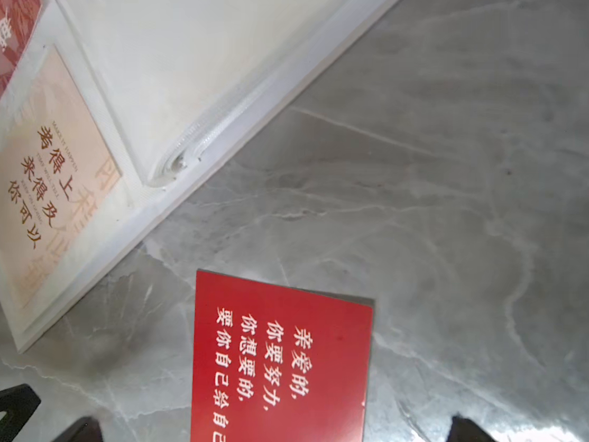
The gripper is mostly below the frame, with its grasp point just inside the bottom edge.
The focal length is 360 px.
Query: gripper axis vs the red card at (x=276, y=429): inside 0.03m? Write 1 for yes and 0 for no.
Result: 0
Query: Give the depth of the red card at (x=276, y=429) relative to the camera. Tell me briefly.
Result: 0.173m, roughly.
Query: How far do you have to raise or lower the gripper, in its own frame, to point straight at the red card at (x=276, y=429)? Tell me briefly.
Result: You'd move 0.068m down.
